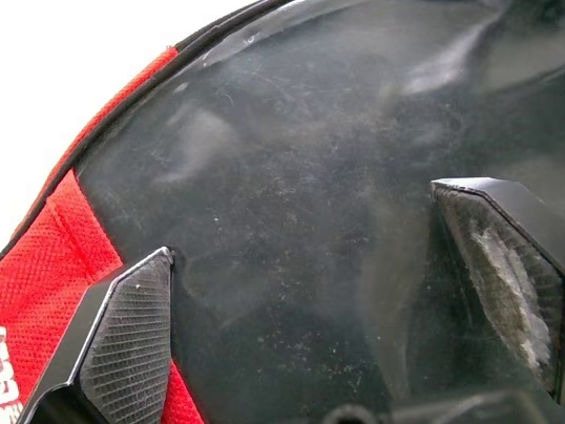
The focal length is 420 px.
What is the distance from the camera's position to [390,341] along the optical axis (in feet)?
0.319

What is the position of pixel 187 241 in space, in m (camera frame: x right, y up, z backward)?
(-0.026, -0.008, -0.111)

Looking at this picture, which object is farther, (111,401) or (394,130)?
(394,130)

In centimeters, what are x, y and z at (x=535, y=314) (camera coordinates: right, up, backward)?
(4.2, -1.7, -7.0)

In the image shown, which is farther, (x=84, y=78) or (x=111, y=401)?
(x=84, y=78)

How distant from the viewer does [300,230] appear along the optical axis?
110 millimetres

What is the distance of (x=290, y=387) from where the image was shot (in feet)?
0.309

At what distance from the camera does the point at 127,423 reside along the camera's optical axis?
6.9 cm

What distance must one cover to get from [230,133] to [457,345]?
80 millimetres

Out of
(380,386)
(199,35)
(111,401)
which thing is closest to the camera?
(111,401)

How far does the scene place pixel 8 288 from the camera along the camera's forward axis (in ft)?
0.344

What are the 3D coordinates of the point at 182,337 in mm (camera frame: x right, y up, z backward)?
(-25, -31, -101)

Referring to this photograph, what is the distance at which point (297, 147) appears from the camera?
119 millimetres

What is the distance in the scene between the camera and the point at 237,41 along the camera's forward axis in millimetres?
133

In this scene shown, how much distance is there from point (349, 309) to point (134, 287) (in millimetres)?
51

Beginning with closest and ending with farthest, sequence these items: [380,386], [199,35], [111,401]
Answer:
1. [111,401]
2. [380,386]
3. [199,35]

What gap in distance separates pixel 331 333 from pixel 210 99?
0.249 feet

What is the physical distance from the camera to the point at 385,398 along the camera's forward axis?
0.092 metres

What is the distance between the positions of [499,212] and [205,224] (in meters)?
0.070

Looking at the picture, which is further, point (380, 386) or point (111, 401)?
point (380, 386)

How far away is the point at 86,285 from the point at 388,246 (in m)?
0.078

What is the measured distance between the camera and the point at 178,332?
10.2 cm

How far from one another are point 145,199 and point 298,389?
64mm
